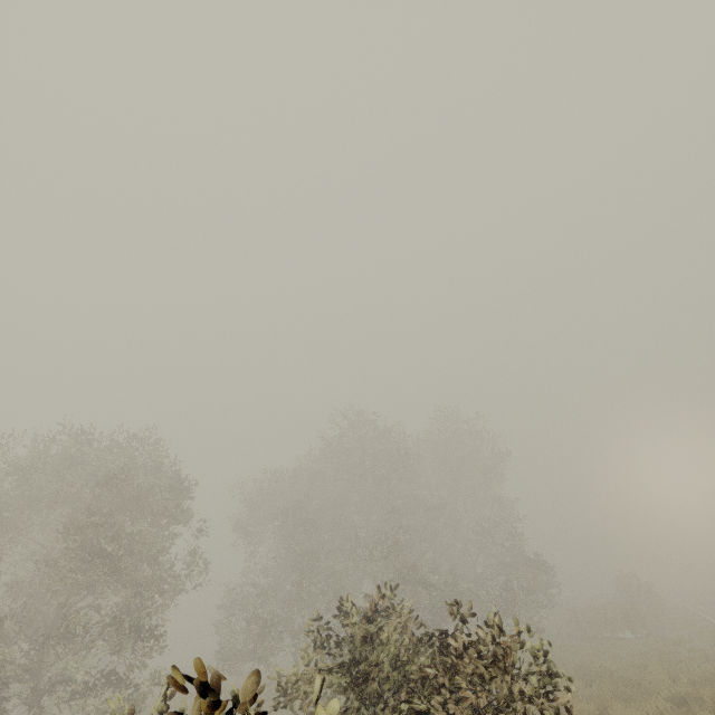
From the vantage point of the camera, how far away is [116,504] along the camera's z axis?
558 inches

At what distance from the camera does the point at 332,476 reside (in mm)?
26797

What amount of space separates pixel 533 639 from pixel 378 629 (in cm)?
3422

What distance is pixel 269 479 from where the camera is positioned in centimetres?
2973

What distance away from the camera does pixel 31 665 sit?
1155cm

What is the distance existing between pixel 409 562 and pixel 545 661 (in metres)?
22.5

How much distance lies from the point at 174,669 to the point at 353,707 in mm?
6017

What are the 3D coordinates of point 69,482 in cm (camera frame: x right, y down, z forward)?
(-1133, 491, 1409)

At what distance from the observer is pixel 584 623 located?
2673cm

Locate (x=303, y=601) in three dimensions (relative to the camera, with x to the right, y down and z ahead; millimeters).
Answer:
(-3640, 16398, 24016)

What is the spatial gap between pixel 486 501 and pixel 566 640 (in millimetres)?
11290

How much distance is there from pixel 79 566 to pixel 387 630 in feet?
40.3

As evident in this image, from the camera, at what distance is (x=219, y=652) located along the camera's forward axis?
2508 cm

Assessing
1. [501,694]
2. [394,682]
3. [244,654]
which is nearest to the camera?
[501,694]

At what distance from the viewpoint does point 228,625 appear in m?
24.8

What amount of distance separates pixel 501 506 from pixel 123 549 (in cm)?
2763

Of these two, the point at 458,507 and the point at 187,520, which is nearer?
the point at 187,520

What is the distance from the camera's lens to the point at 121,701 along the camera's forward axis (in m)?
3.95

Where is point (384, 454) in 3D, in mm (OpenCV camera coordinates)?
(2230, 7873, 29125)

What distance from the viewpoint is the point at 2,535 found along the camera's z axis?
14.2 metres

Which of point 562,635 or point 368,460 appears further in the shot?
point 562,635

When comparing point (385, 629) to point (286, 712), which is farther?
point (286, 712)

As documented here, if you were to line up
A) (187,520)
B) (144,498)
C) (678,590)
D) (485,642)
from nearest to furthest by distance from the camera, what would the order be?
(485,642) → (187,520) → (144,498) → (678,590)
